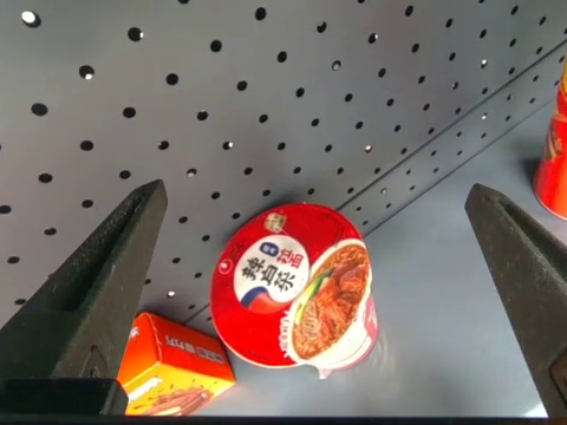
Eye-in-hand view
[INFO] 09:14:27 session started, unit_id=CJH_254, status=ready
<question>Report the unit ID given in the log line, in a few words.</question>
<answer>CJH_254</answer>
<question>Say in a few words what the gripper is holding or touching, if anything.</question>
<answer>Nothing, it's open</answer>
<question>Depth reading at point column 443, row 209 (centimeters)?</question>
<answer>32.4 centimeters</answer>
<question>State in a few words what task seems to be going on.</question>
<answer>Picking an item off a shelf</answer>
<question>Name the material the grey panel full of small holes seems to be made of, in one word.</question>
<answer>Metal</answer>
